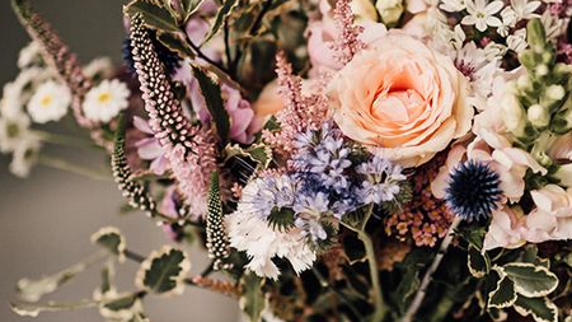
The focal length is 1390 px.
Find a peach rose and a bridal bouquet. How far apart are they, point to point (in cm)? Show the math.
Peach rose: at (401, 99), depth ≈ 64.0 cm
Bridal bouquet: at (370, 155), depth ≈ 64.3 cm
Gap in the image plane ≈ 3.0 cm
Depth gap = 64.3 - 64.0 = 0.3 cm
Straight-line distance = sqrt(gap in the image plane^2 + depth gap^2) = sqrt(3.0^2 + 0.3^2) = 3.0 cm
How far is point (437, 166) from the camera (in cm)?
67.3
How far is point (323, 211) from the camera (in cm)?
63.1
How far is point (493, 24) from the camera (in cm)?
65.8
